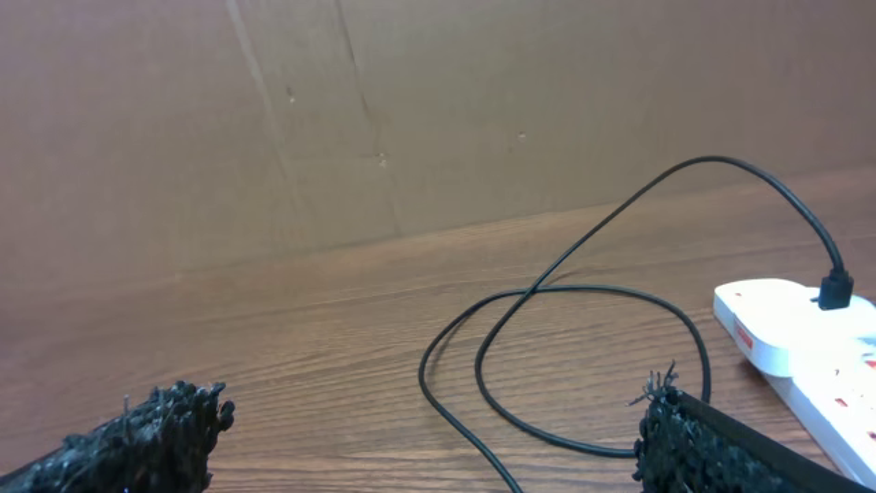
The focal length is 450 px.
From the lens, the white power strip at (804, 343) is about 25.4 centimeters away.
The left-right offset of the white power strip at (804, 343) with respect to the end effector is 21.3 centimeters to the right.
